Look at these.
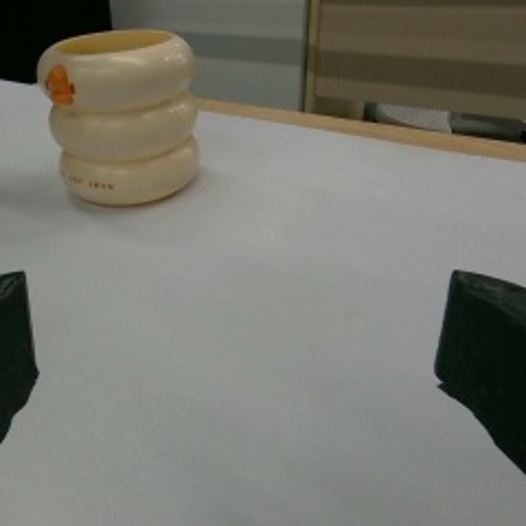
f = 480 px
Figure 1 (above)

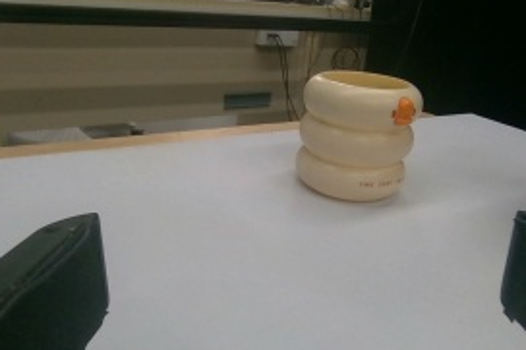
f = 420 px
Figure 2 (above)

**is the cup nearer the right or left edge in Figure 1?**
left

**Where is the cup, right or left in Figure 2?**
right

